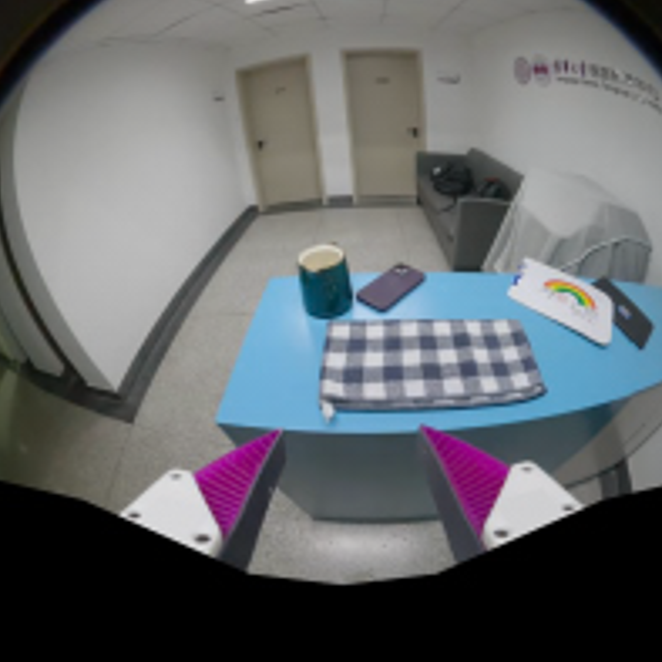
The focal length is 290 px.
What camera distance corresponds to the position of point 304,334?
0.567 m

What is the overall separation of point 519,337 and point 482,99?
11.075 ft

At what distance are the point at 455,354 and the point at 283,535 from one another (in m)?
1.075

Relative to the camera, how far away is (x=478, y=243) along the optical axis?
5.882ft

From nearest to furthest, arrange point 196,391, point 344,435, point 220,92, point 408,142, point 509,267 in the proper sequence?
point 344,435 < point 509,267 < point 196,391 < point 220,92 < point 408,142

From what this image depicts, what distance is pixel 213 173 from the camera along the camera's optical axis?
272.7 centimetres

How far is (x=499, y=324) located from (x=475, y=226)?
5.055ft

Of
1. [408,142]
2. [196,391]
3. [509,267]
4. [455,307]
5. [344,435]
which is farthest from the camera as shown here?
[408,142]

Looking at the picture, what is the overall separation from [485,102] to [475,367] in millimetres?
3371

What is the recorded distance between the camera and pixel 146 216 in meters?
1.794

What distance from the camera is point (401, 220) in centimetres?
305.1

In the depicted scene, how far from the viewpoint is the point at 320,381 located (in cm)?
46.1

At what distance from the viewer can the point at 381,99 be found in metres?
2.740

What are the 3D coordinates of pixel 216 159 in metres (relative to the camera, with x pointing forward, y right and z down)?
(2.752, -1.330, -1.929)

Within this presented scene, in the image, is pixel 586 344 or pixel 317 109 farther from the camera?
pixel 317 109

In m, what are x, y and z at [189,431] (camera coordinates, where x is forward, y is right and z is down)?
(1.435, -0.788, 0.566)

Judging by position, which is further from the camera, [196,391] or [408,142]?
[408,142]

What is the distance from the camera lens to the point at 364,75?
2536mm

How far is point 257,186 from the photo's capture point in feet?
11.552

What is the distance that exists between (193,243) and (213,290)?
21.39 inches

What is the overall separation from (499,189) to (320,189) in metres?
2.436

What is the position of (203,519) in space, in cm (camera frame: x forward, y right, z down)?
(7.0, -4.0, 5.8)
